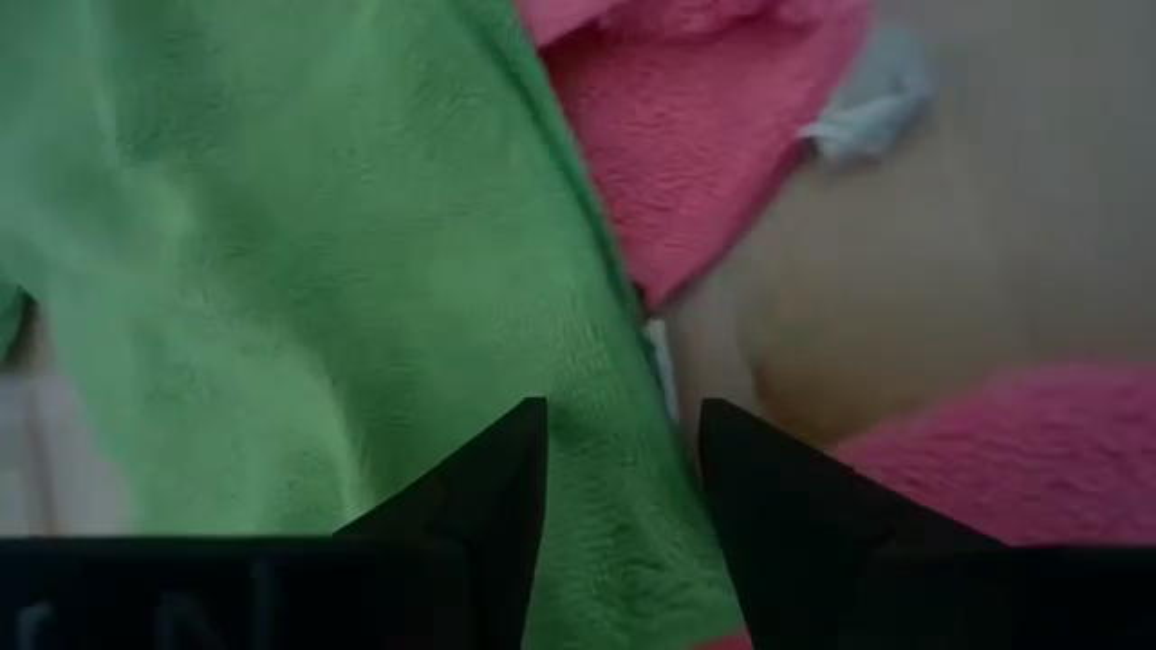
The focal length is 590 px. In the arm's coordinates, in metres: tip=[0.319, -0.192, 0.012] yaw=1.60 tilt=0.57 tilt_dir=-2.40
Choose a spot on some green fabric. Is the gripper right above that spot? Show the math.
Green fabric: at (307, 250)
Where the gripper would land: (644, 428)
Offset right in the picture ≈ -0.083 m
Offset up in the picture ≈ 0.040 m
Picture right, in the arm's axes = (cos(yaw), sin(yaw)) = (cos(1.60), sin(1.60)) = (-0.029, 1.000)
Picture up, in the arm's axes = (-sin(yaw), cos(yaw)) = (-1.000, -0.029)
Move = offset right × picture right + offset up × picture up = -0.083 × (-0.029, 1.000) + 0.040 × (-1.000, -0.029) = (-0.038, -0.084) m
Goal = tip + move = (0.319, -0.192) + (-0.038, -0.084) = (0.281, -0.276) m
Distance to move = √((-0.038)² + (-0.084)²) = 0.092 m
Lined up (within 0.02 m)? 0.092 ≥ 0.02, so no
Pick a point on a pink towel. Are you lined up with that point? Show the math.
Pink towel: at (696, 80)
Where the gripper would land: (644, 428)
Offset right in the picture ≈ 0.011 m
Offset up in the picture ≈ 0.069 m
Picture right, in the arm's axes = (cos(yaw), sin(yaw)) = (cos(1.60), sin(1.60)) = (-0.029, 1.000)
Picture up, in the arm's axes = (-sin(yaw), cos(yaw)) = (-1.000, -0.029)
Move = offset right × picture right + offset up × picture up = 0.011 × (-0.029, 1.000) + 0.069 × (-1.000, -0.029) = (-0.069, 0.009) m
Goal = tip + move = (0.319, -0.192) + (-0.069, 0.009) = (0.250, -0.183) m
Distance to move = √((-0.069)² + 0.009²) = 0.070 m
Lined up (within 0.02 m)? 0.070 ≥ 0.02, so no
